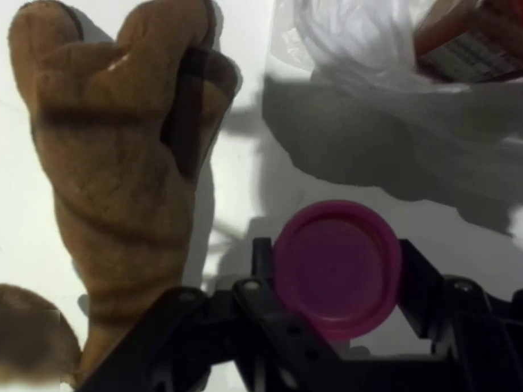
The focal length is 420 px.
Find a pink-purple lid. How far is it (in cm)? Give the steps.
Pixel: (337, 272)
Endpoints: (288, 222), (392, 311)
Span in pixels = sqrt((392 - 288)^2 + (311 - 222)^2) = 137 px
Actual span ≈ 4.9 cm
Depth = focal length * actual span / span in pixels = 420 * 4.9 / 137 = 15.0 cm
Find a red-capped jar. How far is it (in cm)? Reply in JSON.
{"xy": [481, 45], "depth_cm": 16.4}
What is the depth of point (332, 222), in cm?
16.0
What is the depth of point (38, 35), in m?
0.159
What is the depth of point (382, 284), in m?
0.152
